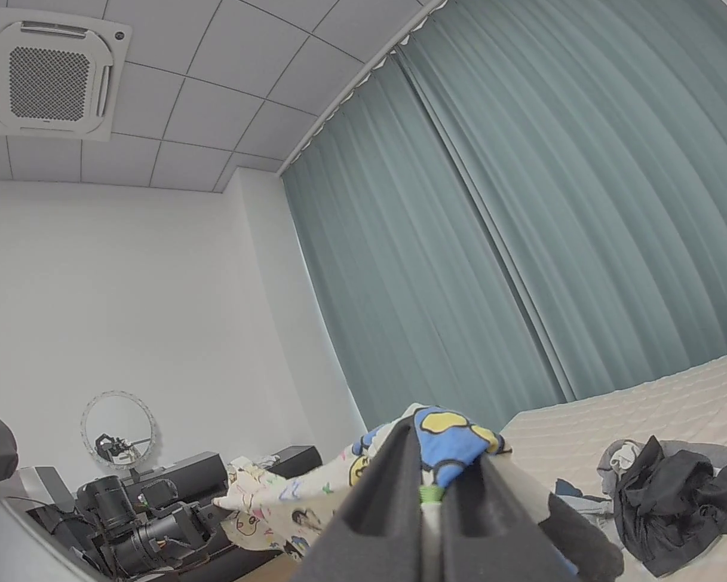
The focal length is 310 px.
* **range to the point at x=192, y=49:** 1.46 m
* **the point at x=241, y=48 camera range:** 1.56 m
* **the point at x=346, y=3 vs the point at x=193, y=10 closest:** the point at x=193, y=10
